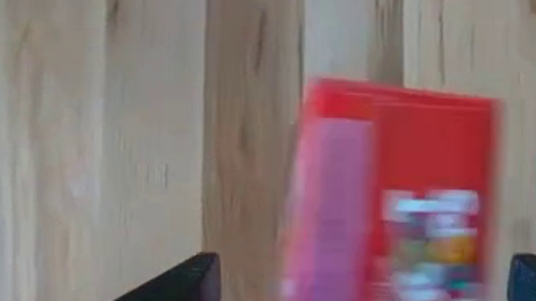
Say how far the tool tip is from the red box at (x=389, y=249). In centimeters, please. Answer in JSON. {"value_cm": 0.7}
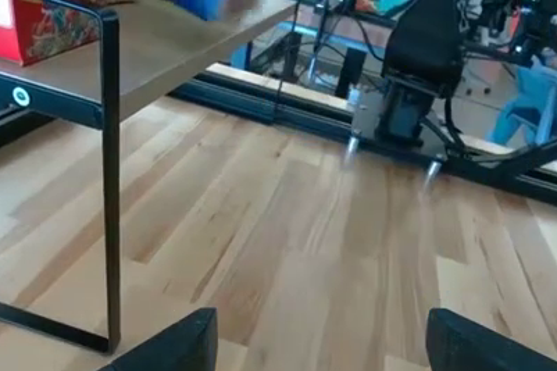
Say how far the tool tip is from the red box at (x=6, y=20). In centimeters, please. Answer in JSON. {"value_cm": 17.7}
